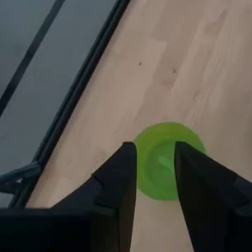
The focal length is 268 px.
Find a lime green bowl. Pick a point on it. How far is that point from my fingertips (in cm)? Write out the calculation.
Where the fingertips would meet: pixel (158, 155), depth ≈ 11.0 cm
Lime green bowl: pixel (166, 158), depth ≈ 44.4 cm
Ahead = object depth − fingertip depth = 44.4 − 11.0 = 33.4 cm
Right of the fingertips ≈ 4.4 cm
Down from the fingertips ≈ 6.3 cm
Total distance = √(ahead² + right² + down²) = √(33.4² + 4.4² + 6.3²) = 34.3 cm
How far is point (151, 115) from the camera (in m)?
0.483
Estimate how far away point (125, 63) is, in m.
0.542
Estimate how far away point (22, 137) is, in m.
1.445
